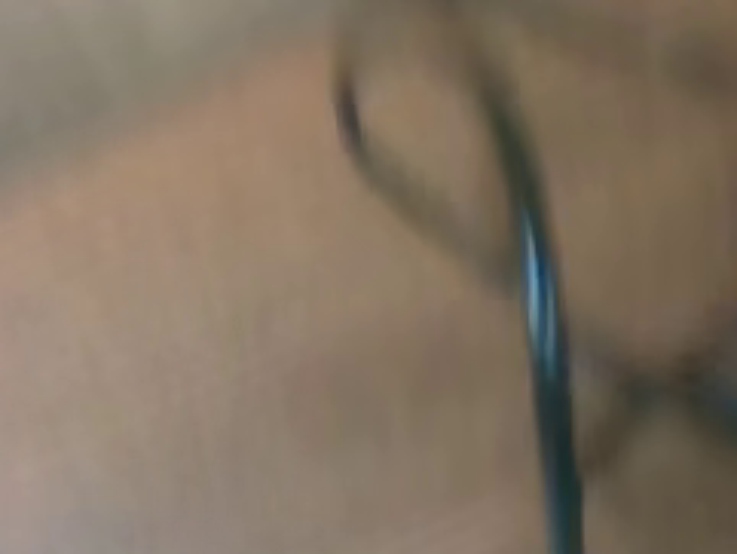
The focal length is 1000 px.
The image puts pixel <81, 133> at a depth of 22.3 centimetres.
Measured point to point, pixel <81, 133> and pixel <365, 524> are 10.6 centimetres apart.
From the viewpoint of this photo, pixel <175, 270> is 20.5 centimetres away.
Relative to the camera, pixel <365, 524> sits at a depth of 17.8 centimetres.
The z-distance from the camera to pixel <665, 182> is 19.1 centimetres.
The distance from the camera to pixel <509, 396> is 18.1 centimetres.
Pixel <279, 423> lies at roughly 18.8 centimetres from the camera.
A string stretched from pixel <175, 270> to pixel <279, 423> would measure 4.0 centimetres.
